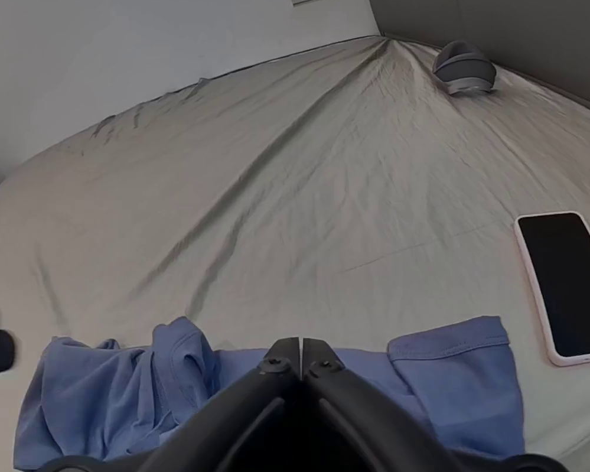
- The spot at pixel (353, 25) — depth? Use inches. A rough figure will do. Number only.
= 50
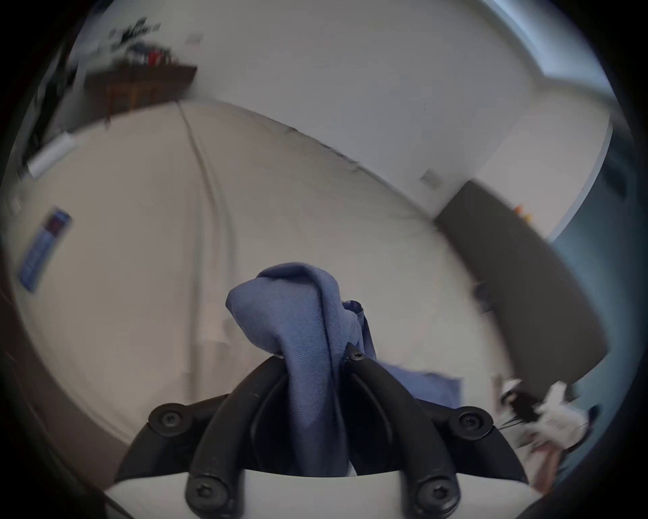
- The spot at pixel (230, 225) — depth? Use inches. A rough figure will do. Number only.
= 13
